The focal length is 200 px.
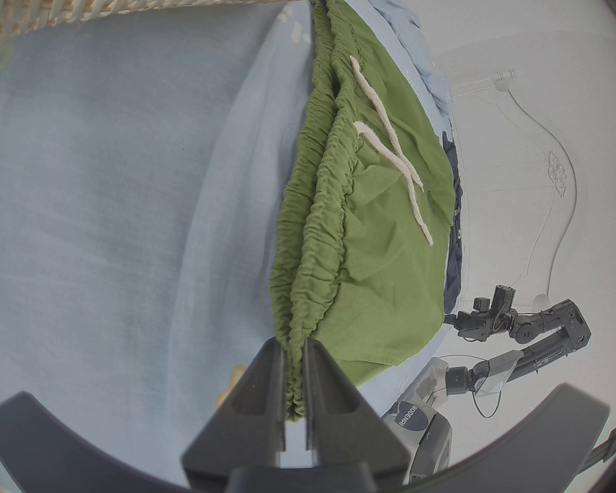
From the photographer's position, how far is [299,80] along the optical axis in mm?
107

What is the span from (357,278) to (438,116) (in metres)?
0.88

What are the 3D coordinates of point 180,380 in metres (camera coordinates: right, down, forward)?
(-0.052, 0.058, 0.063)

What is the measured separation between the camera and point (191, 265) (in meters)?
0.07

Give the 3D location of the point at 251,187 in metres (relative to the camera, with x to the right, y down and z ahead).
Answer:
(-0.027, -0.028, 0.089)

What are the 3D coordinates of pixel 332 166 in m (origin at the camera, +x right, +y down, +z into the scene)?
(0.013, -0.042, 0.099)

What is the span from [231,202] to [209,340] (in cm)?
6.2

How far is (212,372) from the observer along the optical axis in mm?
74

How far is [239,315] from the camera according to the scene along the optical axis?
8.5 centimetres

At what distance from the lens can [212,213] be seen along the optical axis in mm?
76

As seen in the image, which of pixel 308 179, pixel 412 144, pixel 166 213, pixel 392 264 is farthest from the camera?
pixel 412 144

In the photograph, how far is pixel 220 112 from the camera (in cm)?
7.4

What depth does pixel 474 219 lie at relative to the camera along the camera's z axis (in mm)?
805

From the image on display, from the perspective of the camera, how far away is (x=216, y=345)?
0.251 feet

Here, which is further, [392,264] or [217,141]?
[392,264]

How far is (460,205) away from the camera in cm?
65.6

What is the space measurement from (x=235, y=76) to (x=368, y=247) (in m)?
0.12

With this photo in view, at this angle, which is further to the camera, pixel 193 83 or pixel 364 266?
pixel 364 266

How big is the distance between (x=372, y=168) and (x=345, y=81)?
64 mm

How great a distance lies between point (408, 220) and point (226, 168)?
16.2 cm

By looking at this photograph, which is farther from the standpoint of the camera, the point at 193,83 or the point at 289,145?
the point at 289,145

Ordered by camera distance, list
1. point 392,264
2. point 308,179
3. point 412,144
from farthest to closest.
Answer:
point 412,144 > point 392,264 > point 308,179

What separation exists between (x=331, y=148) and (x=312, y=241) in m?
0.05
